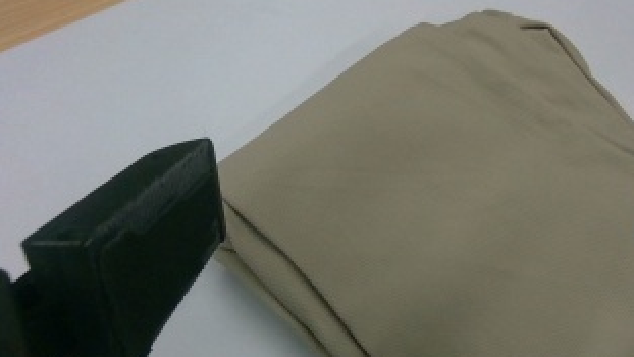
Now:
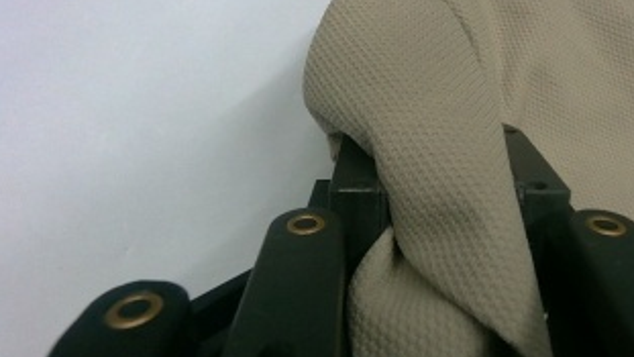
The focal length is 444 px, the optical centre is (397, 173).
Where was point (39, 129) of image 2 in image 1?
hidden
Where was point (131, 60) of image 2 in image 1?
[219, 119]
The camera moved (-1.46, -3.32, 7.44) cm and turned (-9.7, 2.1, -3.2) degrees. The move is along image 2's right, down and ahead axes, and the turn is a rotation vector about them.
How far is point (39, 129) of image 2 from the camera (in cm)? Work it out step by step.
Match in image 1: hidden, so can't triangulate
Depth by eye: about 11.1 cm
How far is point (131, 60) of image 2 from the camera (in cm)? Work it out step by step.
Match in image 1: (219, 119)
Lens distortion: small
Corrected for the turn = (219, 119) rotated by (9.7, -2.1, 3.2) degrees = (198, 28)
Shift in x = 198 - 131 = 67 px
Pixels from centre = 198 - 397 = -199 px
Depth = (focal length * move right - pixels from centre * move ahead) / shift = (444 * (-1.46) - (-199) * 7.44) / 67 = (-648.24 - (-1480.56)) / 67 = 832.32 / 67 = 12.4 cm
